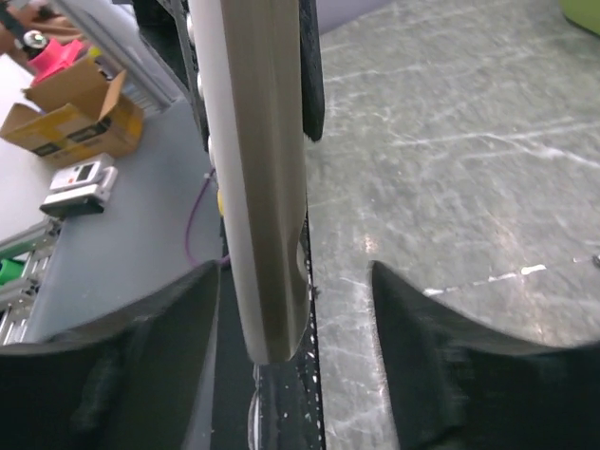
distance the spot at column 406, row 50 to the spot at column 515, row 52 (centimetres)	14.6
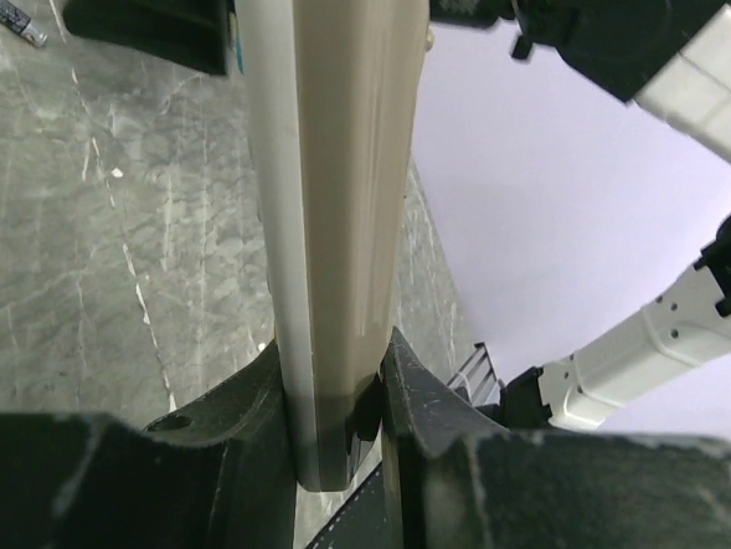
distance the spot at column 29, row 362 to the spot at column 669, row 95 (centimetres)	31.9
